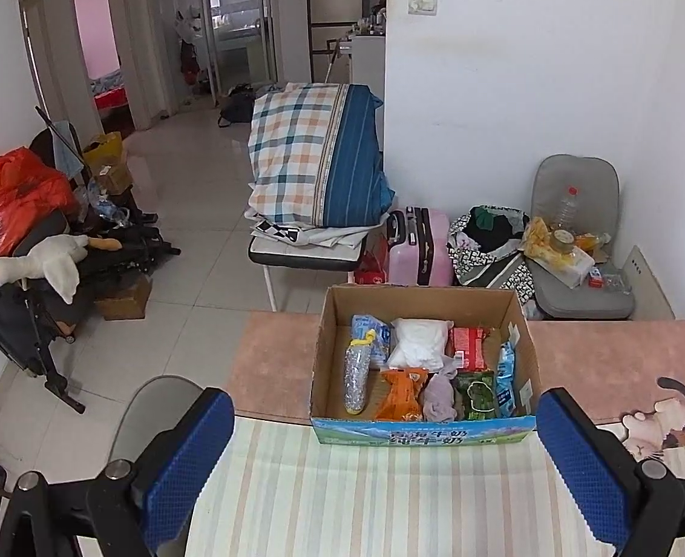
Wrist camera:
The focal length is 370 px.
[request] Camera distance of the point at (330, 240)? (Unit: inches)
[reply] The camera is 51.3 in from the point at (330, 240).
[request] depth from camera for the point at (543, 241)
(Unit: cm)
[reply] 118.1 cm.
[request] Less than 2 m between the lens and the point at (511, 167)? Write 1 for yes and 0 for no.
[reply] 1
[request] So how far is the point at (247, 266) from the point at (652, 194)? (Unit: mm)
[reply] My estimate is 1884 mm.
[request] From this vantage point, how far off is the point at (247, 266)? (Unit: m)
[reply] Roughly 1.940 m from the viewpoint.
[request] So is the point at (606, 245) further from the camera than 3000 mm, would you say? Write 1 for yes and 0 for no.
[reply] 0
